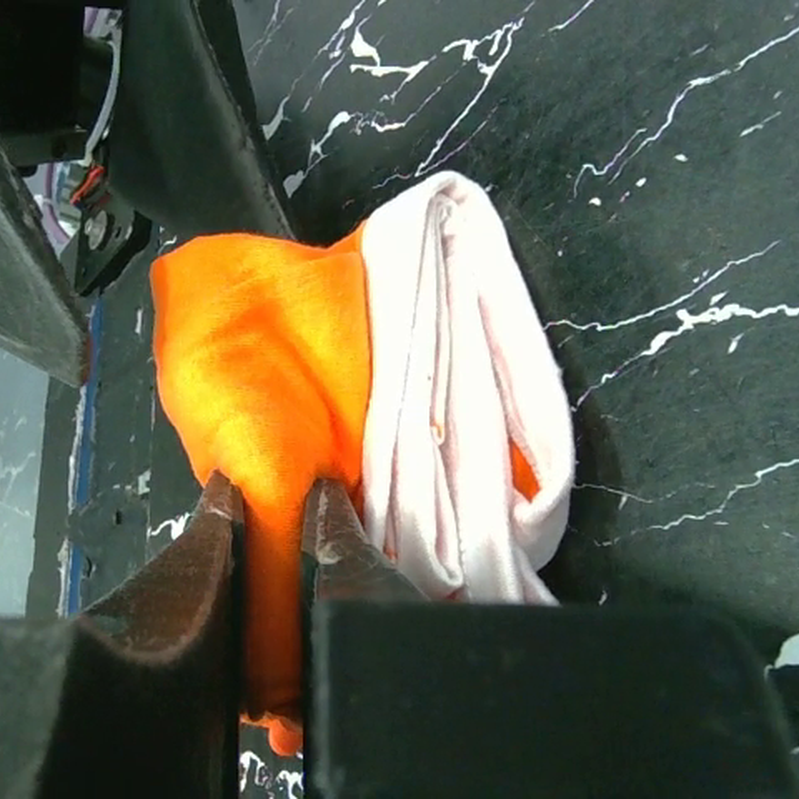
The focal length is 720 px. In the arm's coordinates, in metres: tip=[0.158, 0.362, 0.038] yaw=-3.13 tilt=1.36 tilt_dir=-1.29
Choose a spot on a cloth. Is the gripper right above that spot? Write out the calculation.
Cloth: pixel (360, 370)
Where the gripper would land: (286, 492)
Error right in the picture ≈ 0.020 m
Error up in the picture ≈ 0.021 m
Picture right, in the arm's axes = (cos(yaw), sin(yaw)) = (cos(-3.13), sin(-3.13)) = (-1.000, -0.012)
Picture up, in the arm's axes = (-sin(yaw), cos(yaw)) = (0.012, -1.000)
Move = error right × picture right + error up × picture up = 0.020 × (-1.000, -0.012) + 0.021 × (0.012, -1.000) = (-0.020, -0.021) m
New position = tip + move = (0.158, 0.362) + (-0.020, -0.021) = (0.138, 0.341) m
Distance to move = √((-0.020)² + (-0.021)²) = 0.029 m
Lined up (within 0.02 m)? 0.029 ≥ 0.02, so no
